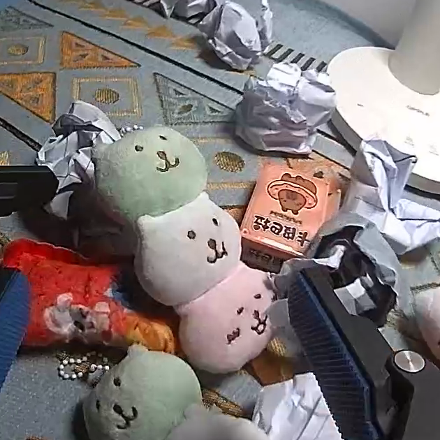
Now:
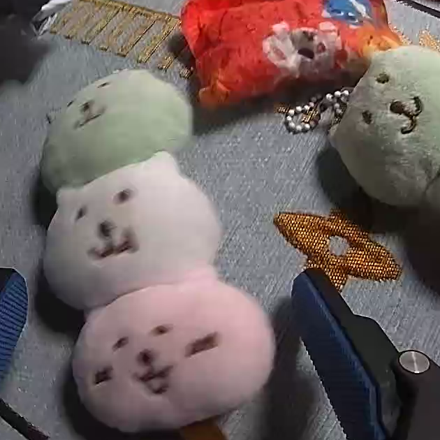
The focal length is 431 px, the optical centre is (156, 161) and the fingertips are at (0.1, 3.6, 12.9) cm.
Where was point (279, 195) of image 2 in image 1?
[36, 423]
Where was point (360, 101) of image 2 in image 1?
[96, 388]
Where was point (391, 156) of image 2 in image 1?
[107, 439]
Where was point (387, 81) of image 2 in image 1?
[119, 386]
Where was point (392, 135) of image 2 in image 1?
[110, 427]
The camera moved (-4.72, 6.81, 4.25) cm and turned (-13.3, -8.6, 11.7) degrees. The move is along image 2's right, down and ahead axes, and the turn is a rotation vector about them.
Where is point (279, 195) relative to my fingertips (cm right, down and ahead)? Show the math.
In image 1: (36, 423)
Lens distortion: too large to triangulate
Depth ≈ 13.9 cm
Right of the camera = (x - centre x) × depth / focal length = (279 - 156) × 13.9 / 431 = 4.0 cm
Down from the camera = (y - centre y) × depth / focal length = (195 - 161) × 13.9 / 431 = 1.1 cm
From the fingertips = (right, down, depth) - fingertips = (4.0, 1.1, 13.9) - (0.1, 3.6, 12.9) = (3.9, -2.5, 1.0) cm
If I closed now, would that point be between the fingertips? no
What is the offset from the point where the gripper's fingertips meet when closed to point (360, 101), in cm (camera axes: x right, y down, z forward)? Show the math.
In image 1: (96, 388)
Lens distortion: too large to triangulate
Depth ≈ 12.0 cm
Right of the camera ≈ 6.2 cm
Down from the camera ≈ -1.8 cm
From the fingertips = (right, down, depth) - fingertips = (6.2, -1.8, 12.0) - (0.1, 3.6, 12.9) = (6.1, -5.4, -0.9) cm
If I closed now, would that point be between the fingertips? no
